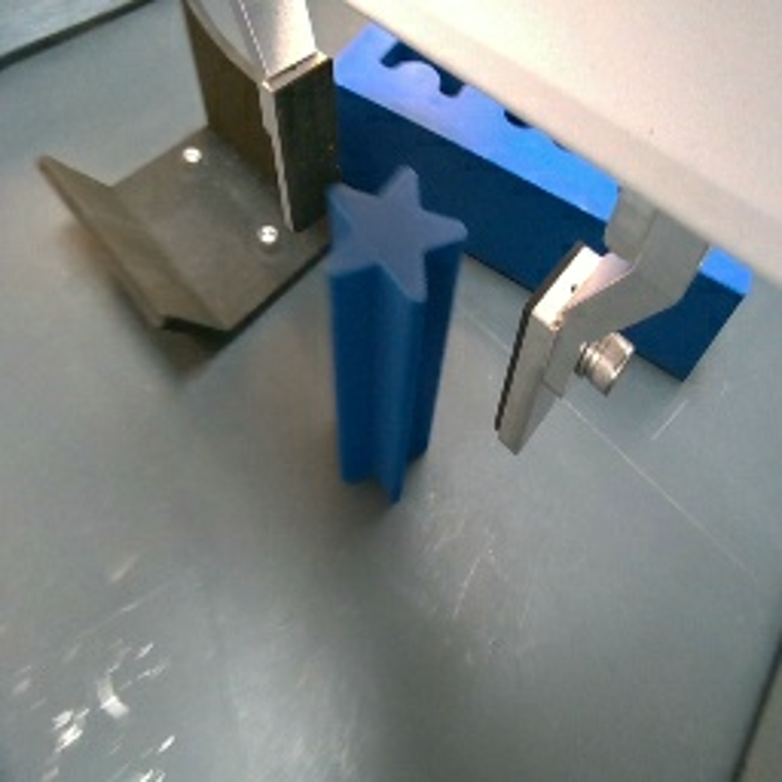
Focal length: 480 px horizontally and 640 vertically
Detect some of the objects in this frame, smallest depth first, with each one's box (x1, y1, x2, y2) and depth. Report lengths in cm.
1. blue star-shaped prism: [327, 168, 467, 501], 13.6 cm
2. blue rectangular block: [336, 27, 751, 379], 23.8 cm
3. dark metal bracket: [40, 0, 339, 333], 27.2 cm

